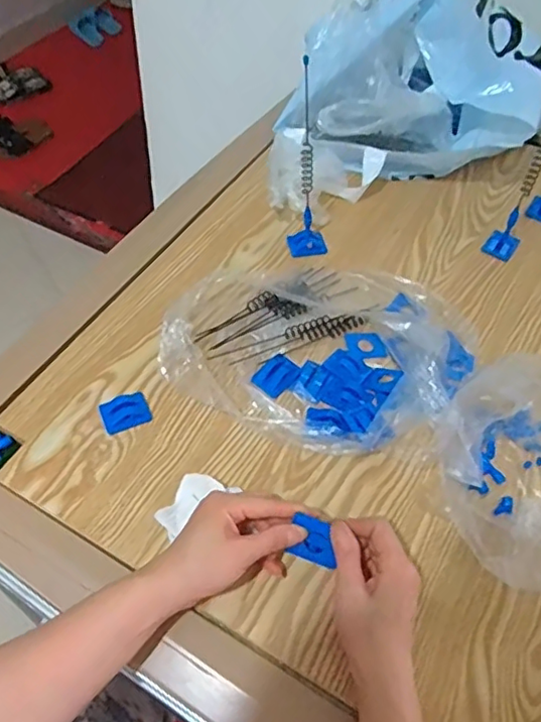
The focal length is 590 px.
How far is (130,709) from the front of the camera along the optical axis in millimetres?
576

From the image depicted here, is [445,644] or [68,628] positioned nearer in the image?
[68,628]

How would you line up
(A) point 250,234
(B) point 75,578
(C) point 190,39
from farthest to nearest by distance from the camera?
(C) point 190,39 → (A) point 250,234 → (B) point 75,578

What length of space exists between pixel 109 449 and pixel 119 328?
0.150 metres

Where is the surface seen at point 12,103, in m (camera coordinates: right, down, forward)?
(-1.041, -1.037, 2.383)

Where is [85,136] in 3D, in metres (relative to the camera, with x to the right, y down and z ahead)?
(-0.696, -0.839, 2.222)

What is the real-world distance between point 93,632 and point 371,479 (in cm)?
27.4

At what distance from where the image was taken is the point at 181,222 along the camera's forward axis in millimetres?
752

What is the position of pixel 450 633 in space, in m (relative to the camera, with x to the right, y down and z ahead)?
(0.142, 0.215, 0.467)

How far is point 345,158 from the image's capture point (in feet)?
2.585

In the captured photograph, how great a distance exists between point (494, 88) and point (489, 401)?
49.3 centimetres

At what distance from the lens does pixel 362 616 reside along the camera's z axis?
0.418 metres

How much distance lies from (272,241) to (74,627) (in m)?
0.495

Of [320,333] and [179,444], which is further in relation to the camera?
[320,333]

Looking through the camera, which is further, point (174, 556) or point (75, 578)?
point (75, 578)

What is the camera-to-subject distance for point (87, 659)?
379 millimetres

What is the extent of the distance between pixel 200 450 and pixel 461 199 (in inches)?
20.15

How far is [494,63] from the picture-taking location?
0.795 meters

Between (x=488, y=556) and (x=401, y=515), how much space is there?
7.6 cm

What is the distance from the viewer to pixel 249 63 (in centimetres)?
127.3

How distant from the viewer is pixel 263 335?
62.3 cm

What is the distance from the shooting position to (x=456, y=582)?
492mm

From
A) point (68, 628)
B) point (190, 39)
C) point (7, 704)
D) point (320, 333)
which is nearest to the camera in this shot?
point (7, 704)
